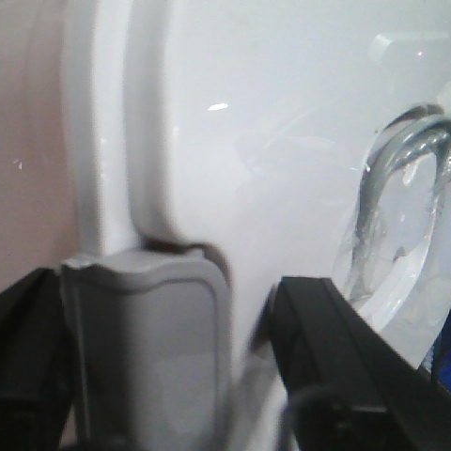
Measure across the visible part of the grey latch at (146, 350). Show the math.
True size ≈ 3.2 cm
Edge pixels: (78, 351), (230, 349)
Size in the image = sqrt((230 - 78)^2 + (351 - 349)^2) = 152 px
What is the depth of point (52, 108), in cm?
9.4
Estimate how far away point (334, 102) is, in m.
0.130
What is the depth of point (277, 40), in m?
0.102
